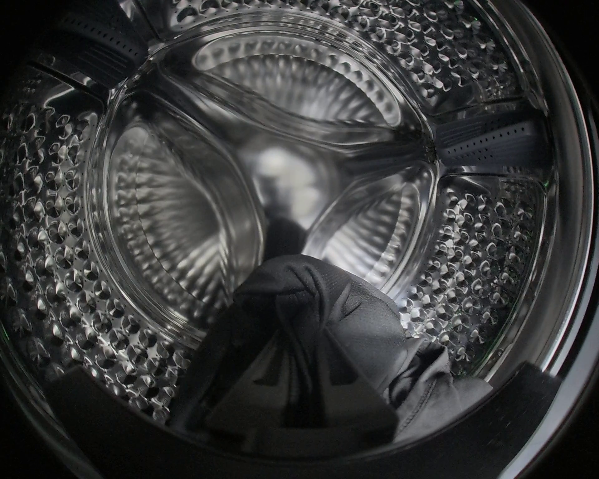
Comparing the spot at <224, 191> and the spot at <226, 254>, the smaller distance from the camera belongs to the spot at <224, 191>.
Measured point to point, the spot at <391, 166> and the spot at <230, 181> are 195 mm apart.
Of the spot at <230, 181> and the spot at <391, 166>, the camera is farther from the spot at <391, 166>.
From the viewpoint of this photo, the spot at <194, 155> is 128 mm away.
